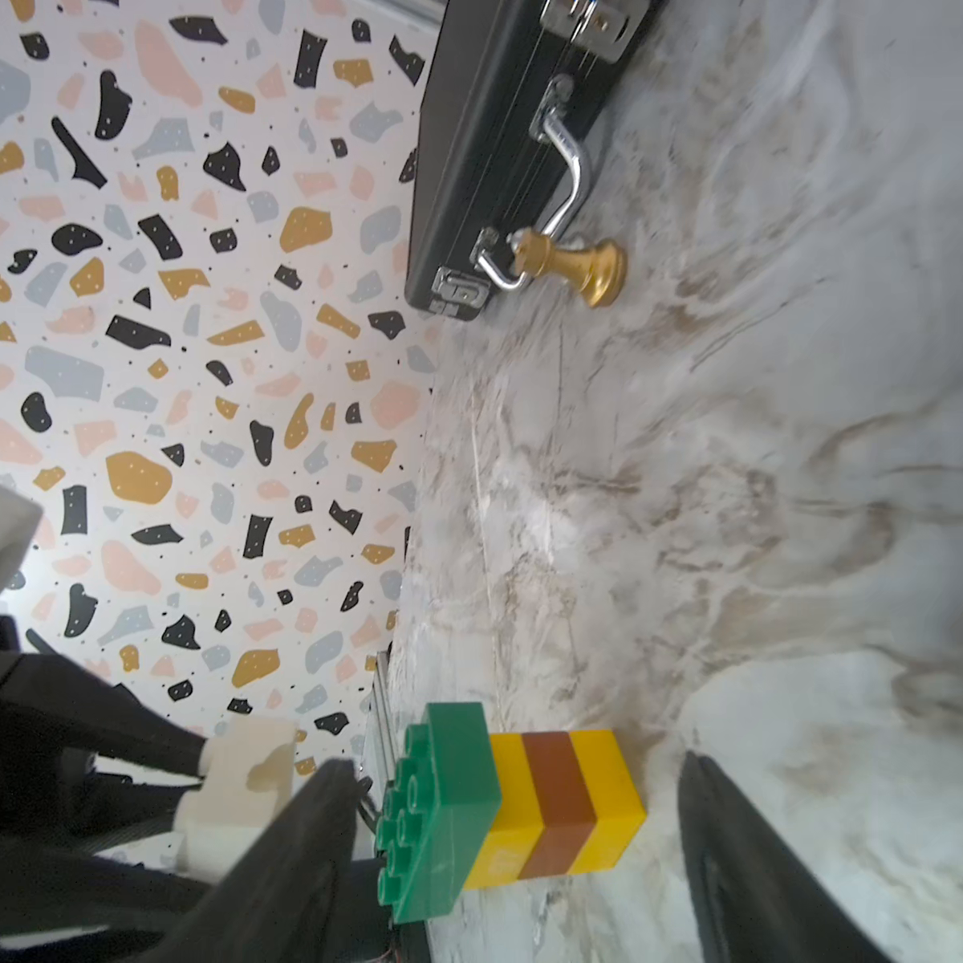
How much more forward travel do the fingers need to be level with the brass knob located at (592, 269)?
Approximately 193mm.
How deep is the black briefcase located at (528, 62) relative to the fingertips, in the gripper's pointing direction?
Approximately 250mm.
How far forward must the end effector still travel before its fingertips draw level with the green brick located at (443, 794)?
Approximately 38mm.
is the brass knob located at (592, 269) more right than the gripper fingers
Yep.
Must the end effector translate rightward to align with the green brick located at (443, 794)?
Nope.
How much do I need to move up or down, in my own frame, to center the gripper on the black briefcase located at (528, 62)?
139mm up.
I'm the arm. In my wrist camera, how far is the brass knob located at (592, 269) above or below where I'm pointing?
58mm up.
